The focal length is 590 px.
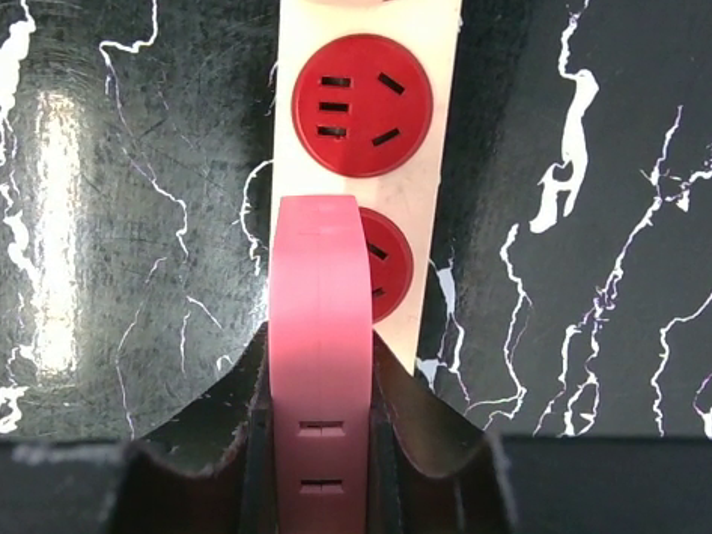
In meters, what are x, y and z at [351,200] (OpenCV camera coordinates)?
(-0.001, -0.014, 0.124)

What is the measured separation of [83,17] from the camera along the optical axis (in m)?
0.170

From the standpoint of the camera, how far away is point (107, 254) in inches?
7.66

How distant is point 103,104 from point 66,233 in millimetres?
45

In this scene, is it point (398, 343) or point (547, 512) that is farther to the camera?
point (398, 343)

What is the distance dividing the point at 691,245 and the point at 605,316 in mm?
36

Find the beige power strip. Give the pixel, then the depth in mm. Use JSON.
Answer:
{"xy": [435, 45], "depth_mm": 149}

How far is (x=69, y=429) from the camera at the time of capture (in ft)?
0.709

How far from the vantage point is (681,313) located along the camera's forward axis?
211 mm

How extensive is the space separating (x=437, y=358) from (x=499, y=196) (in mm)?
61

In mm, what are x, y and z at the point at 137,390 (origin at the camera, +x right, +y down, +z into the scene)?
(-80, 45, 212)

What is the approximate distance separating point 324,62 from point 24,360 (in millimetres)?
152

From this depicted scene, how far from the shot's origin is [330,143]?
0.511ft

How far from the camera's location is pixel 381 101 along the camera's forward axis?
0.153 meters

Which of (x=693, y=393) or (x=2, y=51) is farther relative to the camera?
(x=693, y=393)

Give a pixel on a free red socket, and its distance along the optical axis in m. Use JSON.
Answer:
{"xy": [363, 106], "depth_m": 0.153}

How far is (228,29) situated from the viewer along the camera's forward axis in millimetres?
174

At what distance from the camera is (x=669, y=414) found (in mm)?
224

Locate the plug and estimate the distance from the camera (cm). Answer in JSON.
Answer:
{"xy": [319, 346], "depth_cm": 9.7}

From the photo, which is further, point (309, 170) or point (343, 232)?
point (309, 170)
